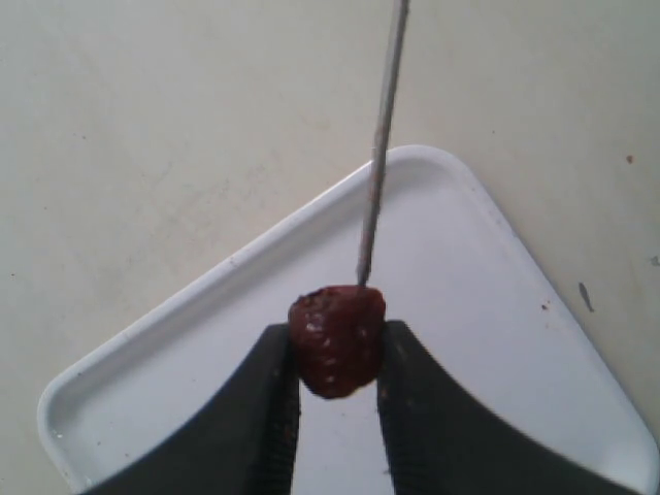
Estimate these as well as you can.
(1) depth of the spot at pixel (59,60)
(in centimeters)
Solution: 26.4 cm.
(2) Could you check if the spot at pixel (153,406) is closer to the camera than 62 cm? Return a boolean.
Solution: True
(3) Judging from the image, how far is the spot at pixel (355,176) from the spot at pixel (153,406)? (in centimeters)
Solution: 16.2 cm.
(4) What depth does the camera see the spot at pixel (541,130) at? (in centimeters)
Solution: 22.6 cm.
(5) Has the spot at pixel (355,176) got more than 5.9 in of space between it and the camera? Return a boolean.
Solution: True
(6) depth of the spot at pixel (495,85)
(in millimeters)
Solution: 228 mm.
